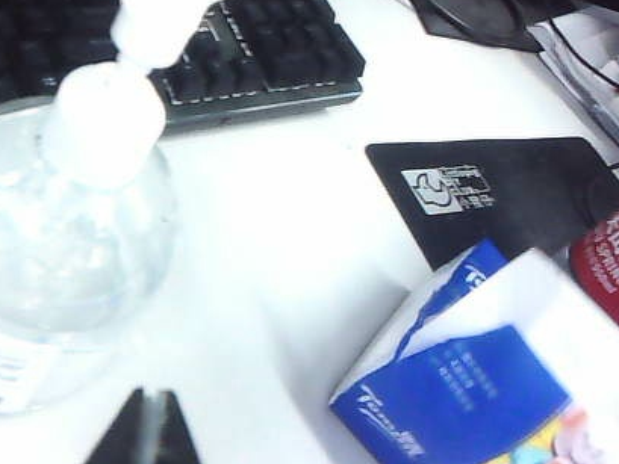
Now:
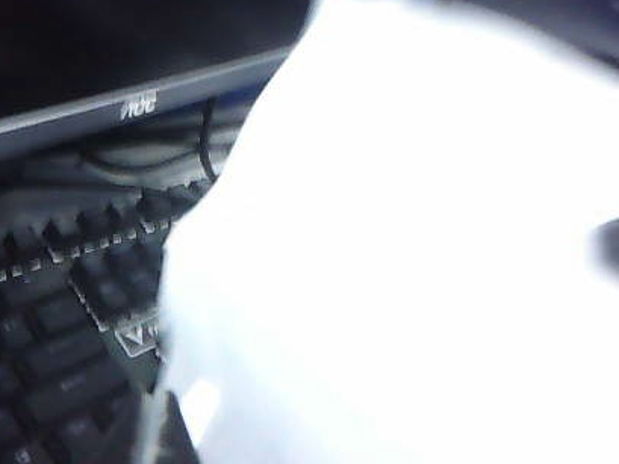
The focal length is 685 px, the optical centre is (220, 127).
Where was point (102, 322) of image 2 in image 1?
hidden
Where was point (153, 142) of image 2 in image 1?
out of view
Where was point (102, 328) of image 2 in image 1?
hidden
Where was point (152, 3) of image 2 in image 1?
out of view
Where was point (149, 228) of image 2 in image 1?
out of view
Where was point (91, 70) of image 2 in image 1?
out of view
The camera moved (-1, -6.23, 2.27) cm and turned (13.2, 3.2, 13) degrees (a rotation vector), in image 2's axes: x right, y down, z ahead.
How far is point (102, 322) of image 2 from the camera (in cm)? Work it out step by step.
Same point in image 1: hidden, so can't triangulate
Depth by eye ≈ 33.5 cm
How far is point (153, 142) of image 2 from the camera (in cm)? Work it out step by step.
Same point in image 1: out of view, so can't triangulate
Depth by eye ≈ 54.4 cm
